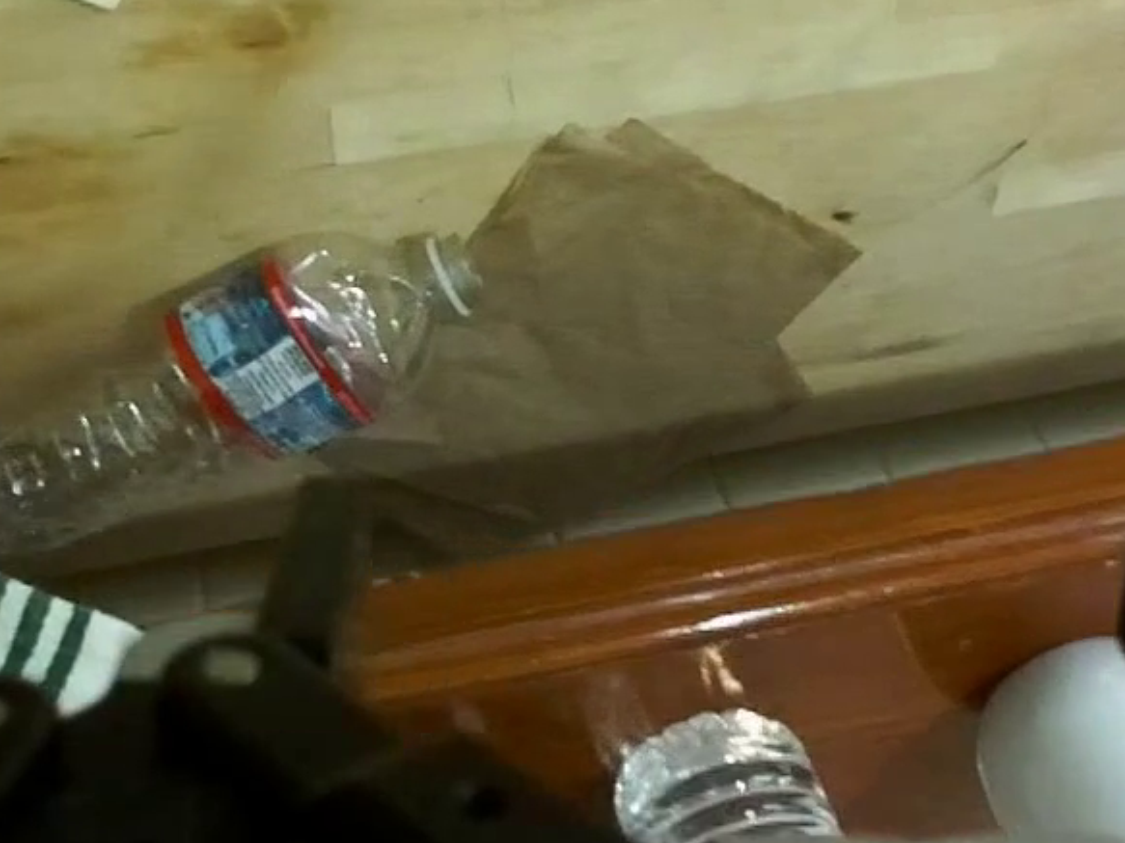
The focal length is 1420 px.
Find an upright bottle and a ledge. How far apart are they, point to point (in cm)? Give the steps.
Upright bottle: pixel (722, 786), depth ≈ 44.2 cm
Ledge: pixel (892, 678), depth ≈ 46.7 cm
Difference in the image plane ≈ 6.7 cm
Depth difference = 46.7 - 44.2 = 2.5 cm
Distance = sqrt(difference in the image plane^2 + depth difference^2) = sqrt(6.7^2 + 2.5^2) = 7.2 cm
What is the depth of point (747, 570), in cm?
43.1
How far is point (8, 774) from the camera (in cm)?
10.0
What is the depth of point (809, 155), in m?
0.507
